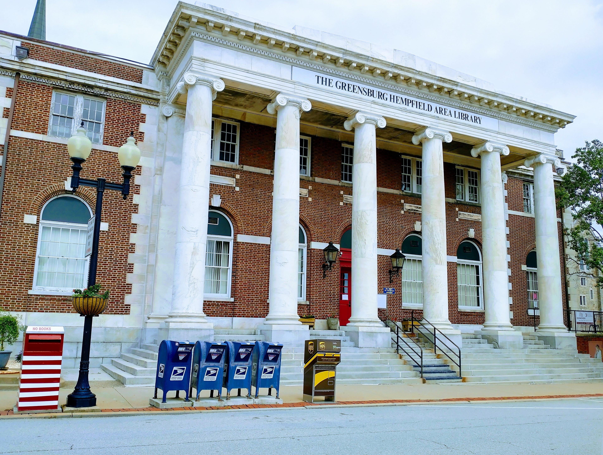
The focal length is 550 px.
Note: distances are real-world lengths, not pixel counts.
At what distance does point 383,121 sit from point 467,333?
364 inches

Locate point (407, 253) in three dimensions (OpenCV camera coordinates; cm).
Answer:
(460, 112, 2373)

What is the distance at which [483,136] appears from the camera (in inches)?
846

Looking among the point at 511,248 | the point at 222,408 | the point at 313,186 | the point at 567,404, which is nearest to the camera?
the point at 222,408

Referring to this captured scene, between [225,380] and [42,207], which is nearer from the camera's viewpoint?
[225,380]

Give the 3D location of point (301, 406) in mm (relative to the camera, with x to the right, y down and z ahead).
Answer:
(2, 3499, 10727)

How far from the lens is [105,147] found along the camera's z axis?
18078 millimetres

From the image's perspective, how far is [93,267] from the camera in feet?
33.0

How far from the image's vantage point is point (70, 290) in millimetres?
17109

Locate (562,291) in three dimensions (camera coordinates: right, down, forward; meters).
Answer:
(13.04, 3.20, 27.39)

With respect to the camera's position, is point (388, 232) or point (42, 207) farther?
point (388, 232)

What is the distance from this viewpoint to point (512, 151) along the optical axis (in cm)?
2295

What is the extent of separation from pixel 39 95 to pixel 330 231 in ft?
37.1

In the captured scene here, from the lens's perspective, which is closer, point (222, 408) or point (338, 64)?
point (222, 408)

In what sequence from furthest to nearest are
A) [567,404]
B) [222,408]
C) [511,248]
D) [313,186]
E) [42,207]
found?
[511,248] > [313,186] > [42,207] > [567,404] > [222,408]

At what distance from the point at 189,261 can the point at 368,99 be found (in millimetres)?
8616

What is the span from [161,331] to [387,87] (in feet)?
37.5

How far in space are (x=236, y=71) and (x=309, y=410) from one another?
1093 cm

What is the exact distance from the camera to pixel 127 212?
18.0 meters

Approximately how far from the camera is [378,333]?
17.6 meters

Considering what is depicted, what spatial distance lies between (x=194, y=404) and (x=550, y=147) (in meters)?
19.2

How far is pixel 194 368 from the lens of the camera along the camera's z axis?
10.2 m

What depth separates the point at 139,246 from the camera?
708 inches
